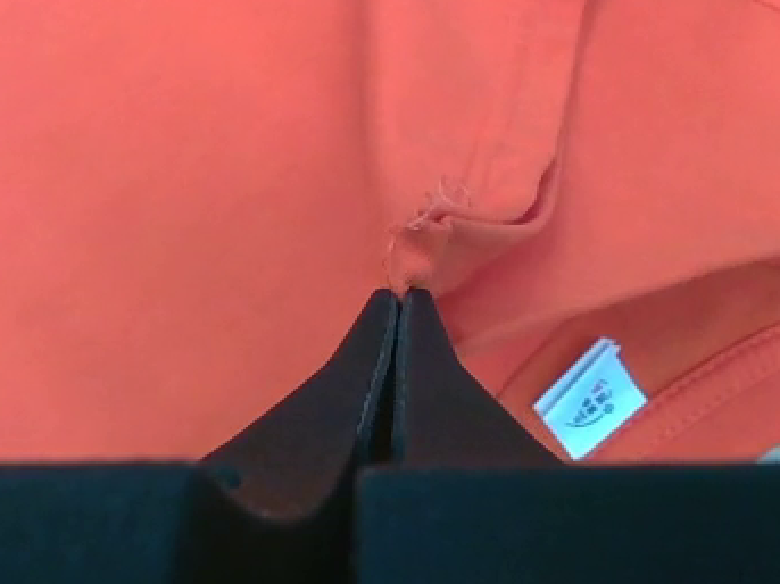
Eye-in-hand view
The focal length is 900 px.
I want a half-size crop that includes the white tag at [594, 398]. Which half do I discard, right or left? -> left
Turning the photo upside down by spinning it 180 degrees, on which side would the white tag at [594, 398] appear, left or right? -> left
Hit the t-shirt at [173, 1] sideways toward the nearest side edge of the frame. Which way is that, left or right? -> left
Turn this picture through a full turn: is the t-shirt at [173, 1] then on the right or left of it? -> left
